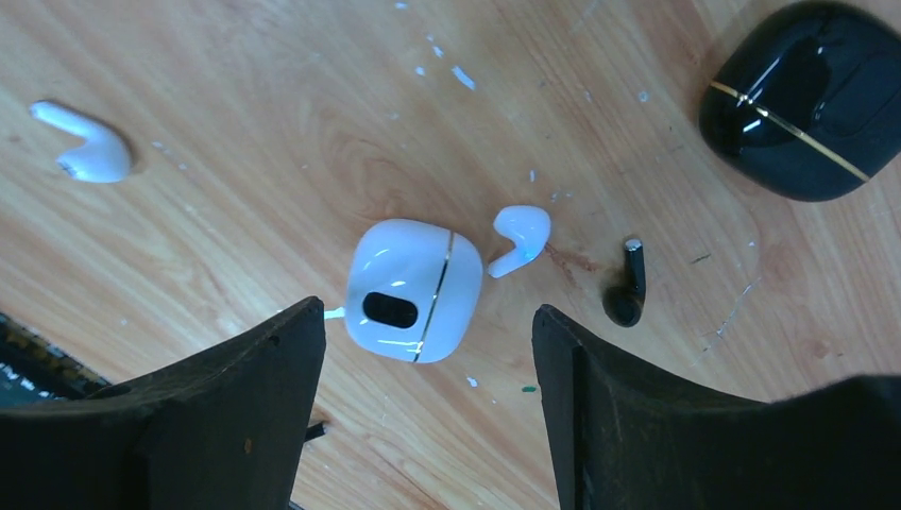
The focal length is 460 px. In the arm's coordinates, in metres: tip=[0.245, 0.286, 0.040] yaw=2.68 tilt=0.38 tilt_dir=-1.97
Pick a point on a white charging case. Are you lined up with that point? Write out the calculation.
White charging case: at (414, 281)
Spot straight below the gripper: (427, 306)
Gap right in the image ≈ -0.004 m
Gap up in the image ≈ 0.009 m
Image right, in the arm's axes = (cos(yaw), sin(yaw)) = (cos(2.68), sin(2.68)) = (-0.895, 0.445)
Image up, in the arm's axes = (-sin(yaw), cos(yaw)) = (-0.445, -0.895)
Move = gap right * image right + gap up * image up = -0.004 * (-0.895, 0.445) + 0.009 * (-0.445, -0.895) = (0.000, -0.010) m
Goal = tip + move = (0.245, 0.286) + (0.000, -0.010) = (0.245, 0.276) m
Length of the move = sqrt(0.000^2 + (-0.010)^2) = 0.010 m
Lined up (within 0.02 m)? 0.010 < 0.02, so yes
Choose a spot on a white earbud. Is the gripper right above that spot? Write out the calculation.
White earbud: at (524, 220)
Spot straight below the gripper: (427, 306)
Gap right in the image ≈ 0.031 m
Gap up in the image ≈ 0.025 m
Image right, in the arm's axes = (cos(yaw), sin(yaw)) = (cos(2.68), sin(2.68)) = (-0.895, 0.445)
Image up, in the arm's axes = (-sin(yaw), cos(yaw)) = (-0.445, -0.895)
Move = gap right * image right + gap up * image up = 0.031 * (-0.895, 0.445) + 0.025 * (-0.445, -0.895) = (-0.039, -0.009) m
Goal = tip + move = (0.245, 0.286) + (-0.039, -0.009) = (0.206, 0.277) m
Length of the move = sqrt((-0.039)^2 + (-0.009)^2) = 0.040 m
Lined up (within 0.02 m)? 0.040 >= 0.02, so no
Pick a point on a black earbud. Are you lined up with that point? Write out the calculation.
Black earbud: at (624, 296)
Spot straight below the gripper: (427, 306)
Gap right in the image ≈ 0.069 m
Gap up in the image ≈ -0.006 m, ignoring height (the point only appears above the landing spot because of the viewpoint)
Image right, in the arm's axes = (cos(yaw), sin(yaw)) = (cos(2.68), sin(2.68)) = (-0.895, 0.445)
Image up, in the arm's axes = (-sin(yaw), cos(yaw)) = (-0.445, -0.895)
Move = gap right * image right + gap up * image up = 0.069 * (-0.895, 0.445) + (-0.006) * (-0.445, -0.895) = (-0.059, 0.036) m
Goal = tip + move = (0.245, 0.286) + (-0.059, 0.036) = (0.186, 0.322) m
Length of the move = sqrt((-0.059)^2 + 0.036^2) = 0.069 m
Lined up (within 0.02 m)? 0.069 >= 0.02, so no
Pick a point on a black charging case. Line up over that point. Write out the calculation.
Black charging case: at (802, 98)
Spot straight below the gripper: (427, 306)
Gap right in the image ≈ 0.097 m
Gap up in the image ≈ 0.065 m
Image right, in the arm's axes = (cos(yaw), sin(yaw)) = (cos(2.68), sin(2.68)) = (-0.895, 0.445)
Image up, in the arm's axes = (-sin(yaw), cos(yaw)) = (-0.445, -0.895)
Move = gap right * image right + gap up * image up = 0.097 * (-0.895, 0.445) + 0.065 * (-0.445, -0.895) = (-0.116, -0.015) m
Goal = tip + move = (0.245, 0.286) + (-0.116, -0.015) = (0.129, 0.271) m
Length of the move = sqrt((-0.116)^2 + (-0.015)^2) = 0.117 m
Lined up before moving (within 0.02 m)? 0.117 >= 0.02, so no
